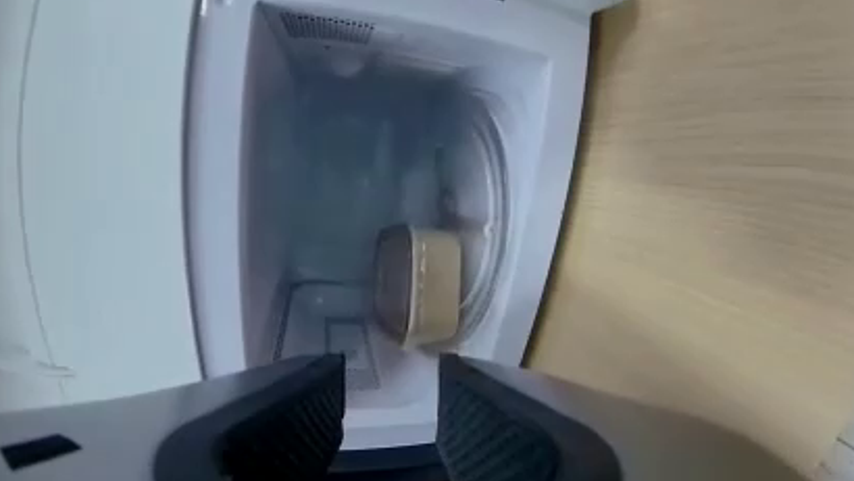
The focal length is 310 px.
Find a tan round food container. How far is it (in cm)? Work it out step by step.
Pixel: (421, 288)
Opposite edges: (412, 346), (423, 230)
Apparent span = √((423 - 412)² + (346 - 230)²) = 117 px
Real span ≈ 10.3 cm
Distance from the camera = focal length × real span / apparent span = 310 × 10.3 / 117 = 27.3 cm
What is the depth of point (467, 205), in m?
0.274
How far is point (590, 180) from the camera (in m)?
0.198
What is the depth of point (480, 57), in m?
0.199
